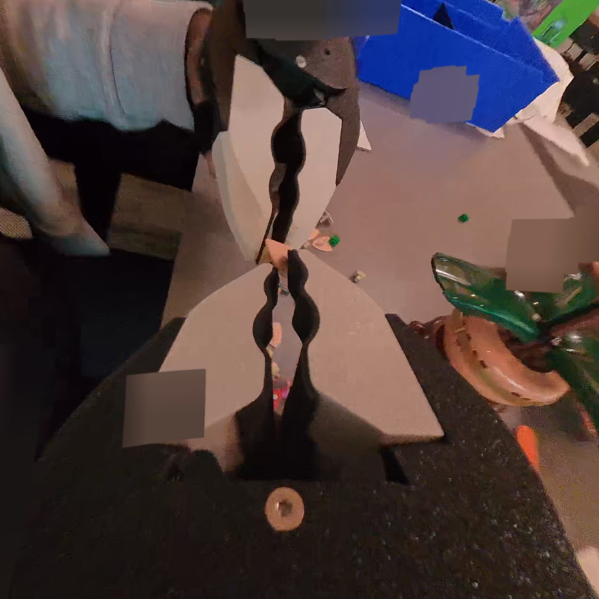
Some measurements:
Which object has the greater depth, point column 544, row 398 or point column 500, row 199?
point column 500, row 199
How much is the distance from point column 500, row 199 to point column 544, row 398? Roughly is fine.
35 cm
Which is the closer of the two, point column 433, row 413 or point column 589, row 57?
point column 433, row 413
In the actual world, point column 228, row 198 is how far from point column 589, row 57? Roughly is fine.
366 cm
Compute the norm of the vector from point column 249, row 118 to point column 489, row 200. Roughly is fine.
42 cm
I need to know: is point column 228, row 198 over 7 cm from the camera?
yes
